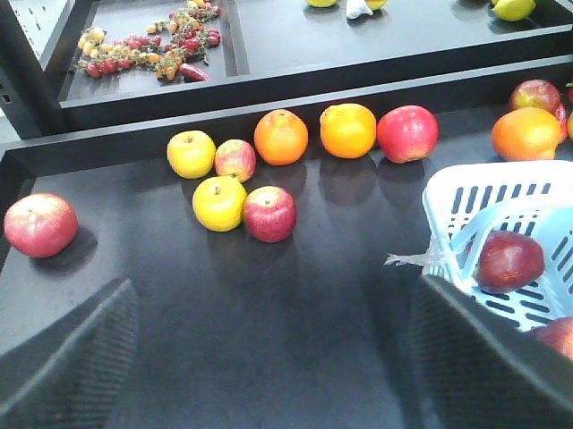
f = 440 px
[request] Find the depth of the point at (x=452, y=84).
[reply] 786 millimeters
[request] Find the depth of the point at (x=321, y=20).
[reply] 1141 millimeters
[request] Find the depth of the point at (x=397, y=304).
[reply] 558 millimeters
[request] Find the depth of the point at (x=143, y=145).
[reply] 783 millimeters
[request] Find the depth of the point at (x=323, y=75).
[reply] 853 millimeters
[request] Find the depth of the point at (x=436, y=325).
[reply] 106 millimeters
